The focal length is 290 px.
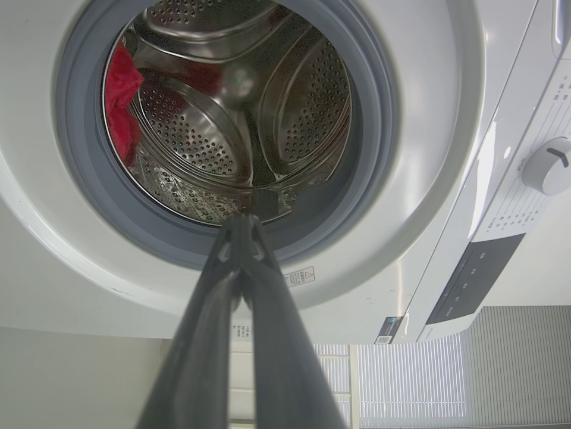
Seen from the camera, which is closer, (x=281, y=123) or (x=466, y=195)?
(x=466, y=195)

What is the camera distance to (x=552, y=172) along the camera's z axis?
1.021 feet

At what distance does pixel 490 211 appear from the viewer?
35.3 centimetres

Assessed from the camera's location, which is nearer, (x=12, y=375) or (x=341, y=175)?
(x=341, y=175)

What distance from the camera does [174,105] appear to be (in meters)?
0.63

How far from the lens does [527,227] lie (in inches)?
15.32

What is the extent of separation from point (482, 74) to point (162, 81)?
0.57 meters

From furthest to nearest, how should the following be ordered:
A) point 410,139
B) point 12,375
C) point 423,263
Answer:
1. point 12,375
2. point 423,263
3. point 410,139

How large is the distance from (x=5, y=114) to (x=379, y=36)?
1.202 ft

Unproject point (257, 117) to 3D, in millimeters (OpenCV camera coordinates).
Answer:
(-66, -224, 661)

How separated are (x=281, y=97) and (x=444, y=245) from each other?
0.44 m

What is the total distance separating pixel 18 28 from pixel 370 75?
1.035 feet

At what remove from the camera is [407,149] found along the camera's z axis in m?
0.31

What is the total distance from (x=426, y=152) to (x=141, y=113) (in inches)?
23.68

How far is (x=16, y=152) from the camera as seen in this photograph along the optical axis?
10.71 inches

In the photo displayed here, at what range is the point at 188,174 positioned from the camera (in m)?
0.71

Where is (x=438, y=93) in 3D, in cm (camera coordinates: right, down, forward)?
(14.1, -11.2, 28.3)

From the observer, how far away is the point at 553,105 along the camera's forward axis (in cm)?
28.9

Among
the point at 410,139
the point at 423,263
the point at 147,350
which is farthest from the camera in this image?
the point at 147,350

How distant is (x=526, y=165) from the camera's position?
0.32 metres

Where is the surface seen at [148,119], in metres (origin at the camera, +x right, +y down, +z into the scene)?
(-0.321, -0.224, 0.644)

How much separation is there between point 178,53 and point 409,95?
1.619 ft
